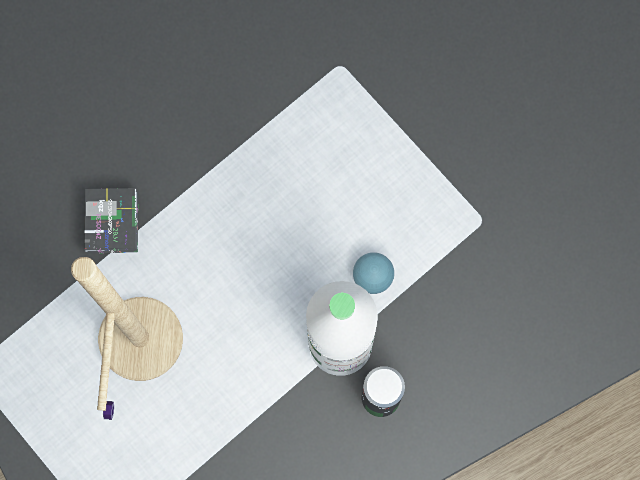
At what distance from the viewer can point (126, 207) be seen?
206.7cm

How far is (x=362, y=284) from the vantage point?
79.78 inches

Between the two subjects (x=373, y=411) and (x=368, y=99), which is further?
(x=368, y=99)

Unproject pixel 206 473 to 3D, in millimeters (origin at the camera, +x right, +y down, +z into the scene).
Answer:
(-154, 317, 2018)

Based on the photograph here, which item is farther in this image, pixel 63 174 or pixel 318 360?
pixel 63 174

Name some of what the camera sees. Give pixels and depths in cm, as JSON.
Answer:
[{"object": "box", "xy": [111, 220], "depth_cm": 206.3}, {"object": "can", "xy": [382, 391], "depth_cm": 190.6}]

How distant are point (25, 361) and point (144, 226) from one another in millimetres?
249

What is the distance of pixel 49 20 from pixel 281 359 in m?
0.602

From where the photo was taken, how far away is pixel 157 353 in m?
2.038

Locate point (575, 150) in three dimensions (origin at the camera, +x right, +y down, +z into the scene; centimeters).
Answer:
(36.3, -12.7, 211.2)

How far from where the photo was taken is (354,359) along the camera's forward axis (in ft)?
6.266

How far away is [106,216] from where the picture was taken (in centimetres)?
206.5

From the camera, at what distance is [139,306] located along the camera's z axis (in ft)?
6.733

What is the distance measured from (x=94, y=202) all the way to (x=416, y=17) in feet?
1.759

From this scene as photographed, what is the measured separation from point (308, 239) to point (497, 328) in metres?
0.291

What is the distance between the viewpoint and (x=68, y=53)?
2.148m

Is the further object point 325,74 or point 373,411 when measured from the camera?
point 325,74

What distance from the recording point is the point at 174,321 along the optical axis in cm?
204.7
